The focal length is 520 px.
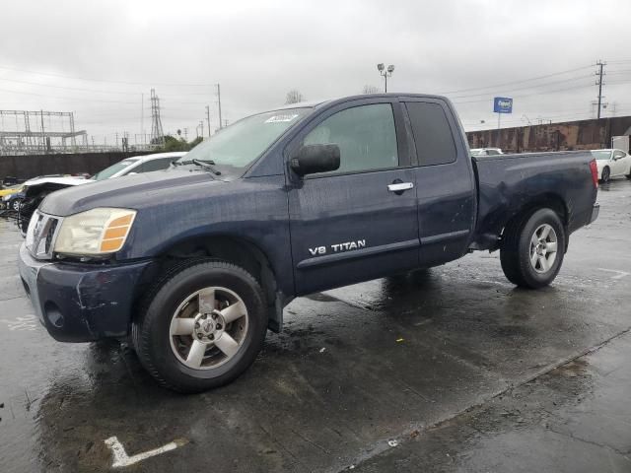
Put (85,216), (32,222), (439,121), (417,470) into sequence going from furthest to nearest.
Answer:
(439,121) → (32,222) → (85,216) → (417,470)

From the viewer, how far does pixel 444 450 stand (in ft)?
8.50

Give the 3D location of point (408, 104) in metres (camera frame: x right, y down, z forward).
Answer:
(0.78, -1.10, 4.34)

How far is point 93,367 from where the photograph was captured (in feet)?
12.4

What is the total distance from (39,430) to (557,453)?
2.73m

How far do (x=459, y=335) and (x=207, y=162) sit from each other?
2391 mm

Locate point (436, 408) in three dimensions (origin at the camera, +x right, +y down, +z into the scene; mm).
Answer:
(694, 989, 2998)

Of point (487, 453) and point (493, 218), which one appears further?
point (493, 218)

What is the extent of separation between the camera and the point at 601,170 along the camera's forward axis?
21359 millimetres

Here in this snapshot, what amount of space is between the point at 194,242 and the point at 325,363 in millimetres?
1261

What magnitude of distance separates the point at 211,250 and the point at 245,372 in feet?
2.82

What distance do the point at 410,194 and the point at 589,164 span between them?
2.62m

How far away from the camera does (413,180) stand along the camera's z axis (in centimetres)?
410

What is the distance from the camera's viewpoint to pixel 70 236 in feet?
10.0

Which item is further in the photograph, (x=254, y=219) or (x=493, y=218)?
(x=493, y=218)

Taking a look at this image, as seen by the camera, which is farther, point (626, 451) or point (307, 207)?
point (307, 207)

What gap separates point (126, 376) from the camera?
11.7ft

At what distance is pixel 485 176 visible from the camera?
4.66 m

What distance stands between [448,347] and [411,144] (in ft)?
5.32

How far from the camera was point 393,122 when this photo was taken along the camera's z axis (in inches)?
165

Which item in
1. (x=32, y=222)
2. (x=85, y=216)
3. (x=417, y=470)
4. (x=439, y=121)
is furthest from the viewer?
(x=439, y=121)

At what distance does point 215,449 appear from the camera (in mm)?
2648

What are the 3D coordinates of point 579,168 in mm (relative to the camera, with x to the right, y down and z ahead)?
(2722, -697, 5383)
